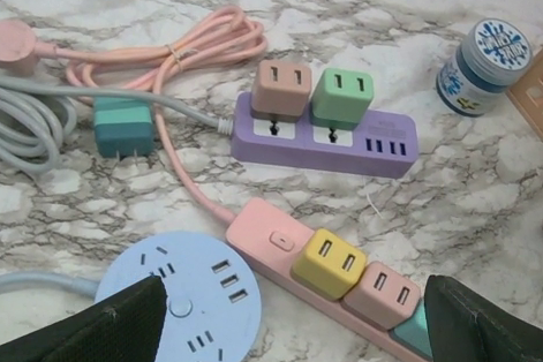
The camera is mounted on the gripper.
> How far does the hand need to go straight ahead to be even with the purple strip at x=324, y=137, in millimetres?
237
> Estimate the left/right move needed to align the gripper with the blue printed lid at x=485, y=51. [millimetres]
right by 161
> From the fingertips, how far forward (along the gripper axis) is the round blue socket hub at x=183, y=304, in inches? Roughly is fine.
4
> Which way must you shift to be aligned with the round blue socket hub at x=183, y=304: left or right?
left
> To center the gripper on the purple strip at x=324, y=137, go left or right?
right
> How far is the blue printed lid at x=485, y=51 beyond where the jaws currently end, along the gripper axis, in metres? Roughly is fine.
0.33
